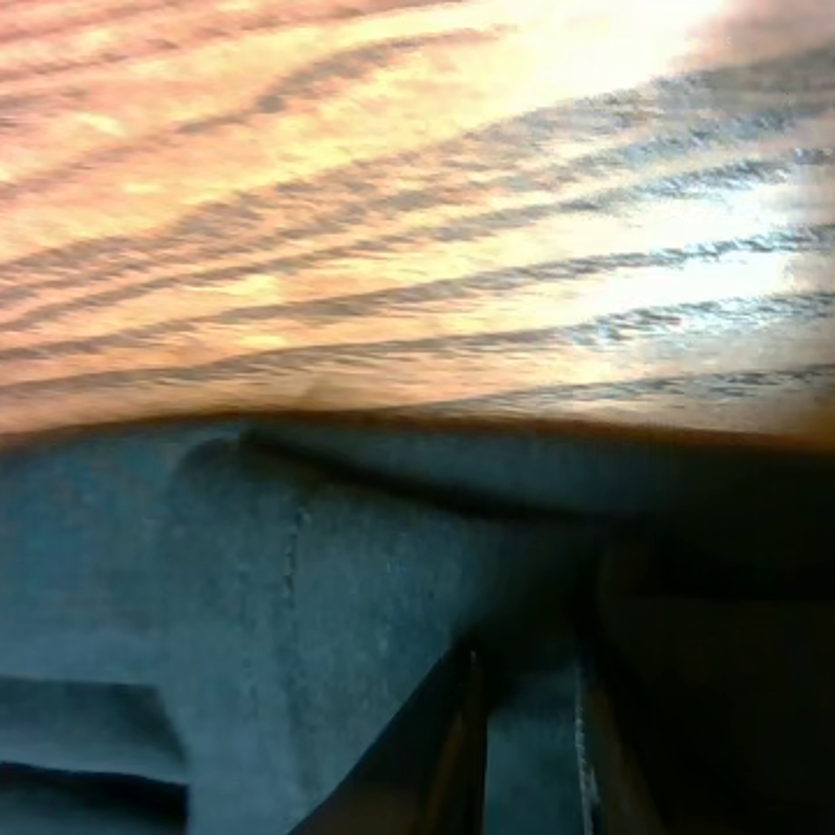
**Question:** From the wrist camera view, is the dark fabric located at (126, 622) on the gripper's left side? Return a boolean.
**Answer:** True

**Question:** What's the depth of the dark fabric located at (126, 622) in this frame?
**Answer:** 122 millimetres

